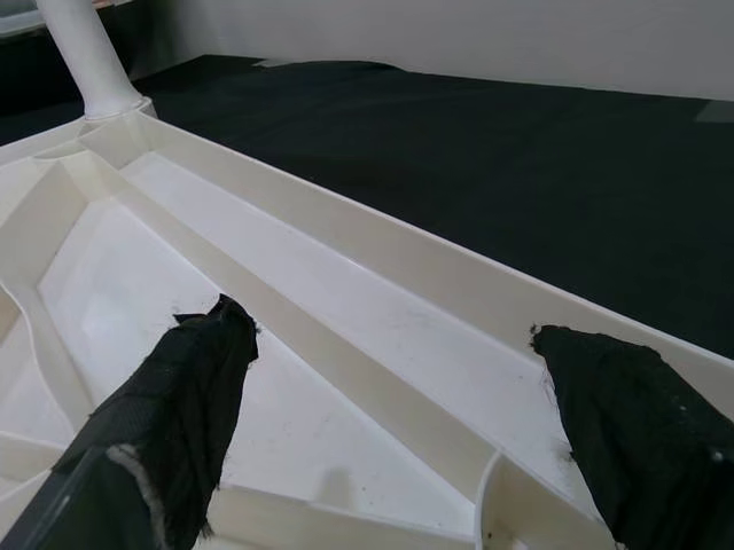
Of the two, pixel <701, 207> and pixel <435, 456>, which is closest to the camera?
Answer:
pixel <435, 456>
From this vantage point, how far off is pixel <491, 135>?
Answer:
around 34.2 cm
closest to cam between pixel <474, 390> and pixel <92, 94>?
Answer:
pixel <474, 390>
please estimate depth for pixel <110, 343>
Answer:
around 21.6 cm
